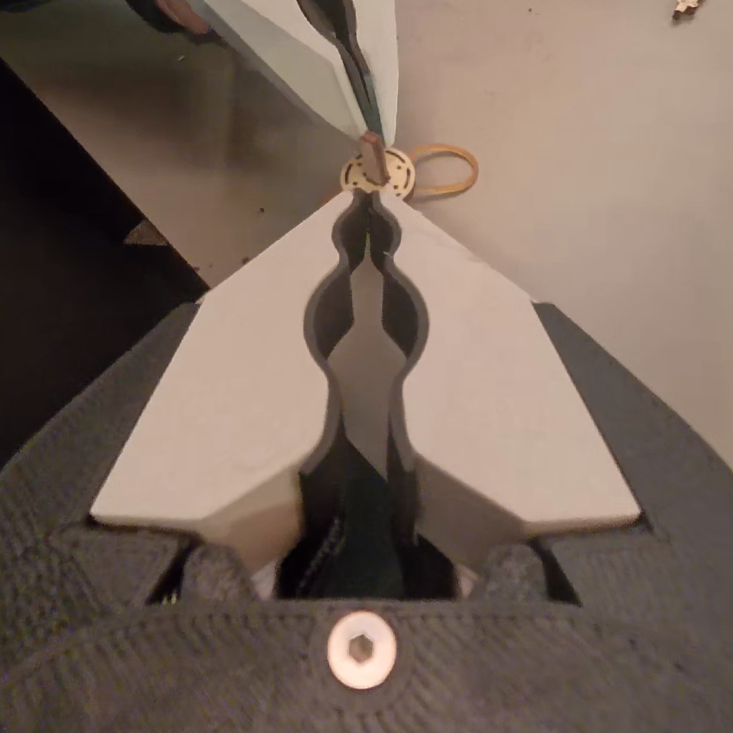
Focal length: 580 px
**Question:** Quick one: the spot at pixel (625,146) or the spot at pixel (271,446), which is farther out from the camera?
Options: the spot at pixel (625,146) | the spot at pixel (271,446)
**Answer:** the spot at pixel (625,146)

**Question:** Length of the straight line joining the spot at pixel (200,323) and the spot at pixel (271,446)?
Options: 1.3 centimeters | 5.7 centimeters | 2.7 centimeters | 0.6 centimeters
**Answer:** 2.7 centimeters

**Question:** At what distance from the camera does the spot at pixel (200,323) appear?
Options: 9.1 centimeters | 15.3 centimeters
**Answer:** 9.1 centimeters

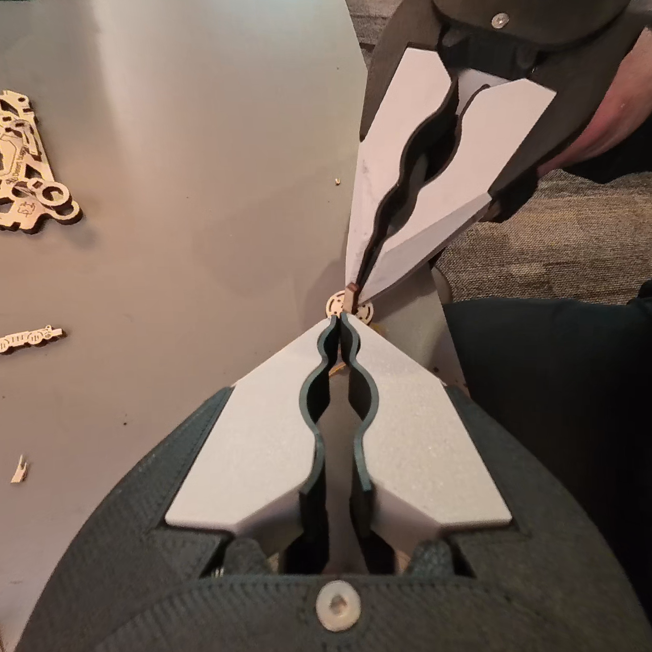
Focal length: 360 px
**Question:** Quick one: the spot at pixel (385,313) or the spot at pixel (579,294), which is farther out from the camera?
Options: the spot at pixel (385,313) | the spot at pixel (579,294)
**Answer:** the spot at pixel (579,294)

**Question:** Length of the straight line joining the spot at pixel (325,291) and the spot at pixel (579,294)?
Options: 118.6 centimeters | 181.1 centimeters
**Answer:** 118.6 centimeters

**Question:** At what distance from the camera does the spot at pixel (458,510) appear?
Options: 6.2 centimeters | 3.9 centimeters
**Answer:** 6.2 centimeters

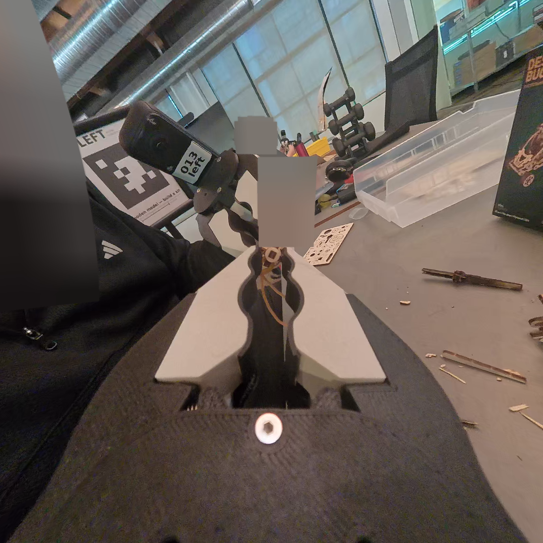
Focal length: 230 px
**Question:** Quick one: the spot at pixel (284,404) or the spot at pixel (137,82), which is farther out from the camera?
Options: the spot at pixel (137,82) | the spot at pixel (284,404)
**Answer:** the spot at pixel (137,82)

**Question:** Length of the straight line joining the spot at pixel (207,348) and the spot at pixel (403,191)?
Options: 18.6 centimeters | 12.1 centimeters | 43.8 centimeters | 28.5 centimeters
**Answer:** 43.8 centimeters

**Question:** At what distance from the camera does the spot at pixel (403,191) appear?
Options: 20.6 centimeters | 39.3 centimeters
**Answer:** 39.3 centimeters

